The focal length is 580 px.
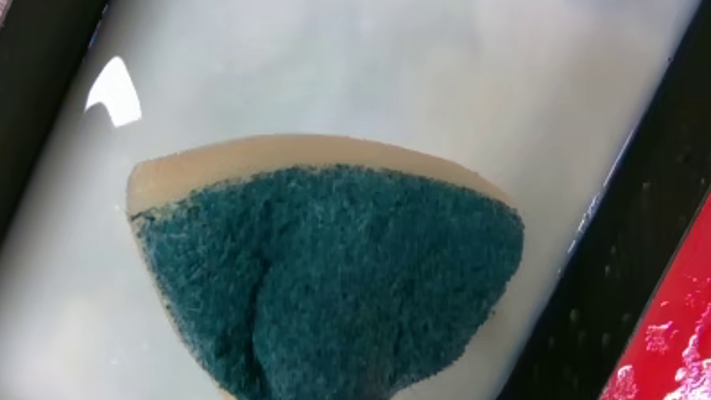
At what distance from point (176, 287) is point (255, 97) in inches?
4.62

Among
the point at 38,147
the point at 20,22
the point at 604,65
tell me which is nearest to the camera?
the point at 20,22

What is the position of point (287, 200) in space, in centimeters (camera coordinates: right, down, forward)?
(-0.9, 0.0, 7.9)

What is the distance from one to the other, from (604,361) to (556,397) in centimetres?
2.0

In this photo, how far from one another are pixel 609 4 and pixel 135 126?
0.160m

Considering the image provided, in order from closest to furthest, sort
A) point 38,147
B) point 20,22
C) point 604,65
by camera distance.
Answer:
1. point 20,22
2. point 38,147
3. point 604,65

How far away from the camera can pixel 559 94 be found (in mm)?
198

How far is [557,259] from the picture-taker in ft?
0.659

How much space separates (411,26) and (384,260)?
4.99 inches

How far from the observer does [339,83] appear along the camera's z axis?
0.190m

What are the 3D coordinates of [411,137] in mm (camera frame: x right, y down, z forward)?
(18, -20, 193)

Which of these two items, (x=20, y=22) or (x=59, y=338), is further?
(x=59, y=338)

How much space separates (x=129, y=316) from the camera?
18.6cm

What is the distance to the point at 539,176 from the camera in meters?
0.199

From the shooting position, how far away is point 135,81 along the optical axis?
0.598ft

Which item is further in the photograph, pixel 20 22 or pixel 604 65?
pixel 604 65

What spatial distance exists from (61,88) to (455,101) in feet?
0.408

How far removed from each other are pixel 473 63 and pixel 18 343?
0.174 meters

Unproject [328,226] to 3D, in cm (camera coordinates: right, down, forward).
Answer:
(-0.4, 0.4, 8.0)

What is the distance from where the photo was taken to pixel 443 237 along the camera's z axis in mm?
86

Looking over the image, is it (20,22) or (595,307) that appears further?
(595,307)

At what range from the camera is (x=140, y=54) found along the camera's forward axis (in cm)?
18.2

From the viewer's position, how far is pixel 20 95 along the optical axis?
6.16 inches
